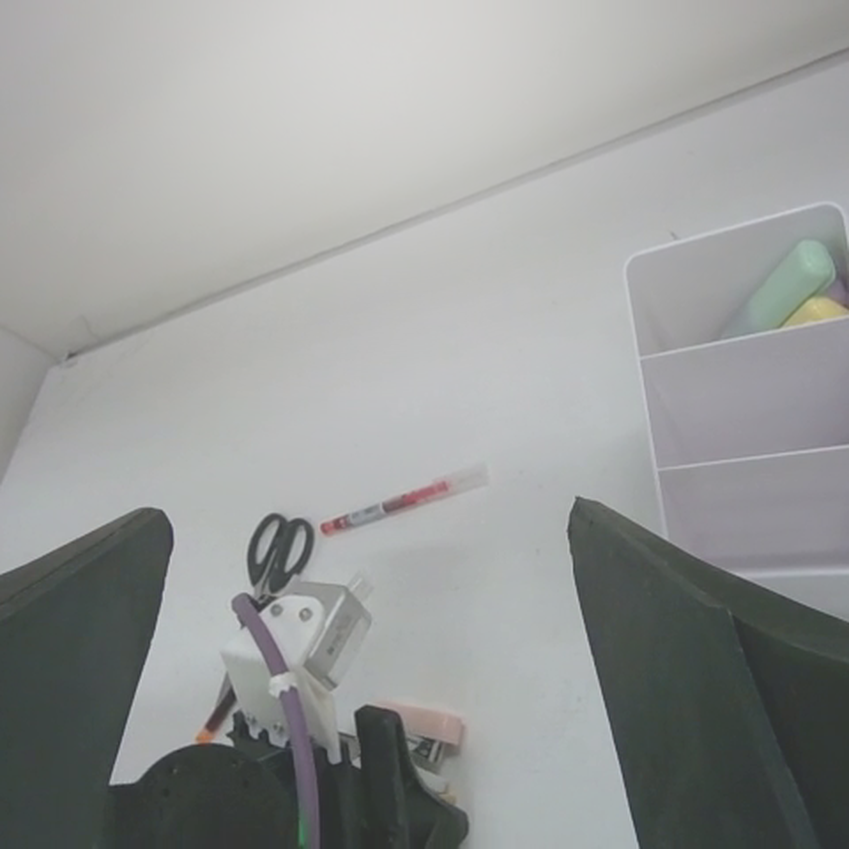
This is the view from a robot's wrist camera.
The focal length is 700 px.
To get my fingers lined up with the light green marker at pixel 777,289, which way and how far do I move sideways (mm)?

187 millimeters right, approximately.

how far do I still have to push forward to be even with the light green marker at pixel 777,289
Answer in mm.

177 millimeters more.

